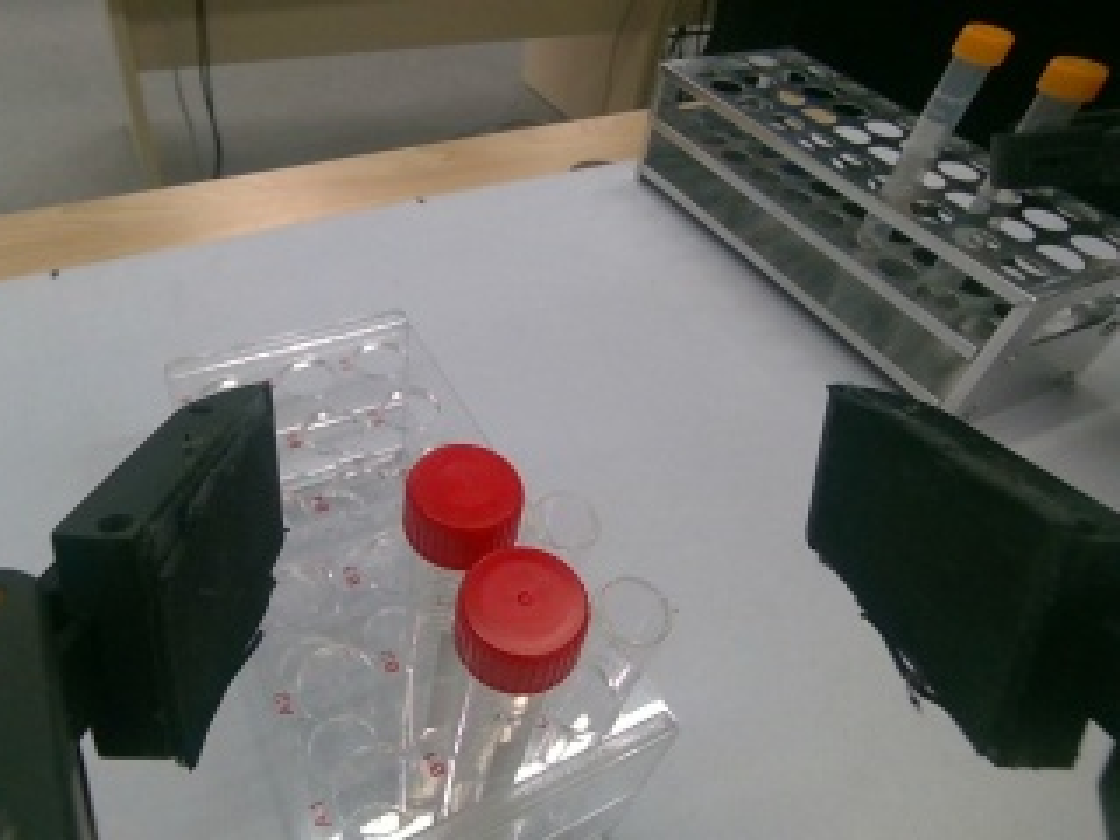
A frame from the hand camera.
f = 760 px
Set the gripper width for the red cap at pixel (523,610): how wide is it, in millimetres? Roughly 20 millimetres.
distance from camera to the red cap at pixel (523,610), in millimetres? Roughly 117 millimetres.
